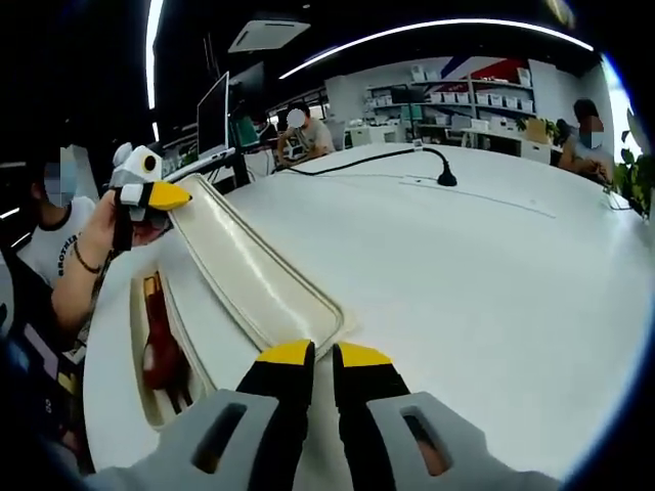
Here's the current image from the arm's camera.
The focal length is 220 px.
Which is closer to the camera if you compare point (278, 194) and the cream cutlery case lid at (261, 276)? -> The cream cutlery case lid at (261, 276)
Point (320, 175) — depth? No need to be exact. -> 52 cm
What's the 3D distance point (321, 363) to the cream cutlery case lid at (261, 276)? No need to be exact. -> 8 cm
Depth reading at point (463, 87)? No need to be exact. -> 266 cm
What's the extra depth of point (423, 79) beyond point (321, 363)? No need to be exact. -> 299 cm
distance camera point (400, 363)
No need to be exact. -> 10 cm
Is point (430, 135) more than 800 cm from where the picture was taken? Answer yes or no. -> No
